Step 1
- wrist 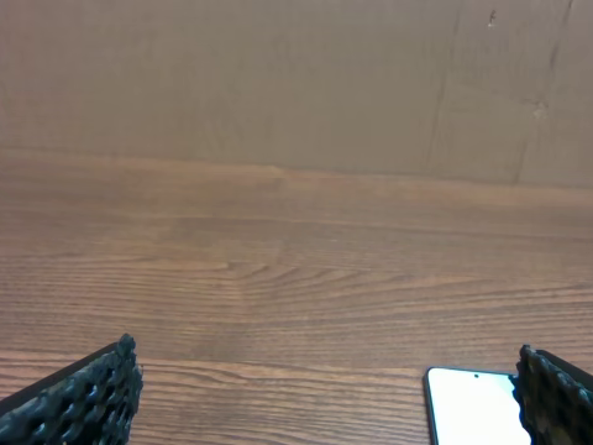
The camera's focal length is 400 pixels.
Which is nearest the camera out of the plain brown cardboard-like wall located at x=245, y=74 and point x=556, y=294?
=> point x=556, y=294
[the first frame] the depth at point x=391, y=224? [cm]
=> 48.6
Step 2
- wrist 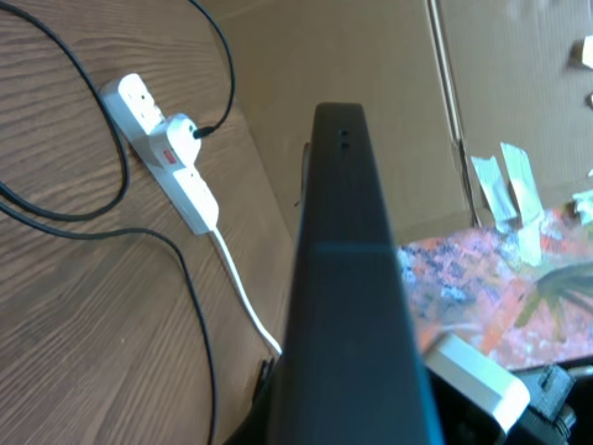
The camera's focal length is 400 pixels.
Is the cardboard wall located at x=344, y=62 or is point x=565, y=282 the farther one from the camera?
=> point x=565, y=282
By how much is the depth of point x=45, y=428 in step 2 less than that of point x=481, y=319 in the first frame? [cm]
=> 6.6
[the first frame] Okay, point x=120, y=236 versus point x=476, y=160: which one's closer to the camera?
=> point x=120, y=236
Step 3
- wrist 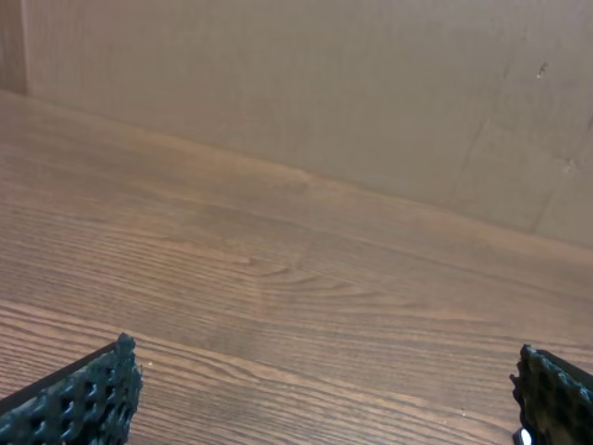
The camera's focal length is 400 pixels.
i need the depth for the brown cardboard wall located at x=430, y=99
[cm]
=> 55.5
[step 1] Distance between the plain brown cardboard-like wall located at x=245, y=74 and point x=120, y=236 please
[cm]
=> 27.9
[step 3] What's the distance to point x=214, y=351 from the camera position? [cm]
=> 30.5
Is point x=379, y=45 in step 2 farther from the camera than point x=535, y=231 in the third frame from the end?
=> yes
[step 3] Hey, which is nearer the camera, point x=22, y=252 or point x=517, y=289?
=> point x=22, y=252
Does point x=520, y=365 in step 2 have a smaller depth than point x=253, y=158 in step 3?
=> no
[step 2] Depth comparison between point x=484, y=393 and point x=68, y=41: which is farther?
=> point x=68, y=41
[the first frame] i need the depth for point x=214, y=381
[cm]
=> 29.0
